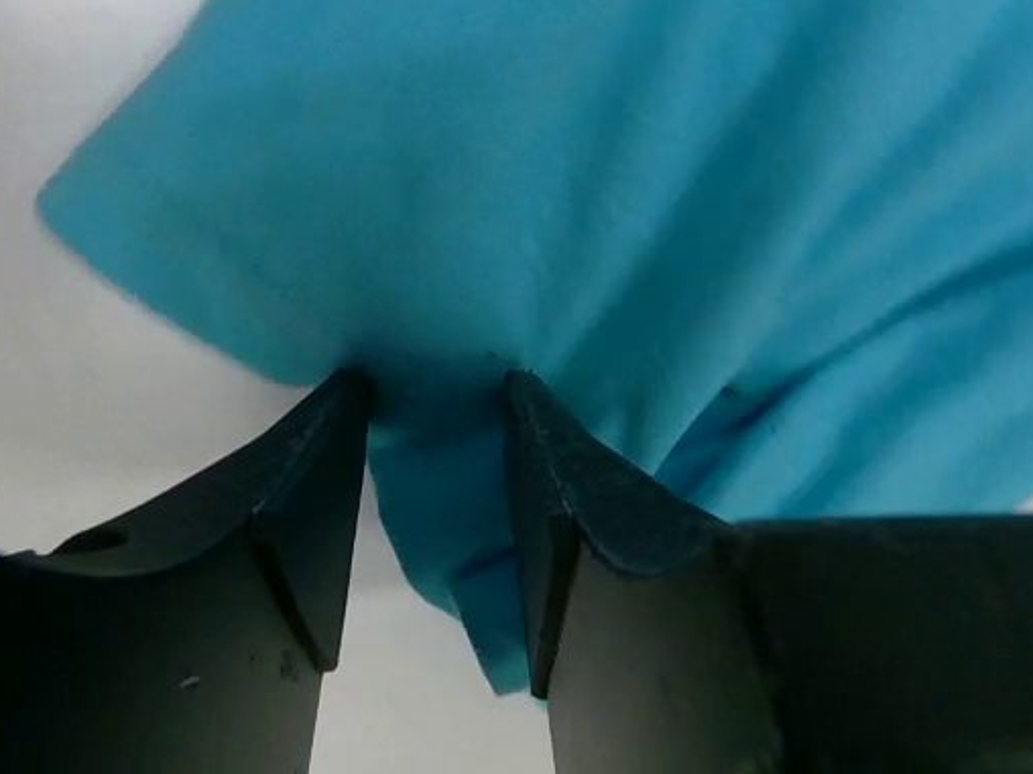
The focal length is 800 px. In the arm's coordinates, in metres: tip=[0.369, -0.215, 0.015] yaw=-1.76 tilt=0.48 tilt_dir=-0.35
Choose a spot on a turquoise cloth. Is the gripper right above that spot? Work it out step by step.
Turquoise cloth: pixel (688, 108)
Going straight down, the gripper lands at: (434, 384)
Offset right in the image ~ 0.042 m
Offset up in the image ~ 0.051 m
Image right, in the arm's axes = (cos(yaw), sin(yaw)) = (cos(-1.76), sin(-1.76)) = (-0.188, -0.982)
Image up, in the arm's axes = (-sin(yaw), cos(yaw)) = (0.982, -0.188)
Move = offset right * image right + offset up * image up = 0.042 * (-0.188, -0.982) + 0.051 * (0.982, -0.188) = (0.042, -0.051) m
Target = tip + move = (0.369, -0.215) + (0.042, -0.051) = (0.411, -0.266) m
Distance to move = sqrt(0.042**2 + (-0.051)**2) = 0.066 m
Lined up (within 0.02 m)? 0.066 >= 0.02, so no
